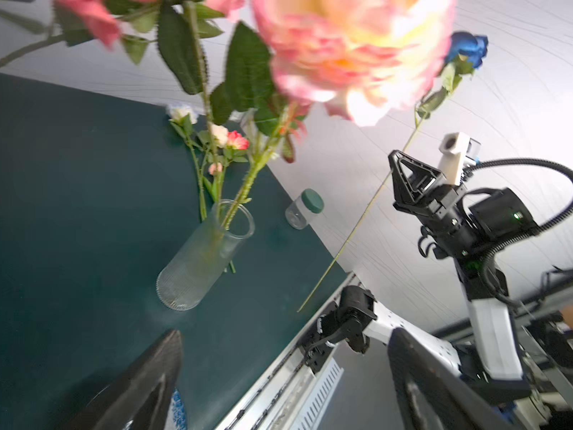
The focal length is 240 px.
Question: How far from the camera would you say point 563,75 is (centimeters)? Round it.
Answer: 54cm.

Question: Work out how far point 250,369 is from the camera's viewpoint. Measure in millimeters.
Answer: 439mm.

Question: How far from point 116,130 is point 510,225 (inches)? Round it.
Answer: 31in.

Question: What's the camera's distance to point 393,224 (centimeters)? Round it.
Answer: 78cm.

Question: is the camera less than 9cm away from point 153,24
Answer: No.

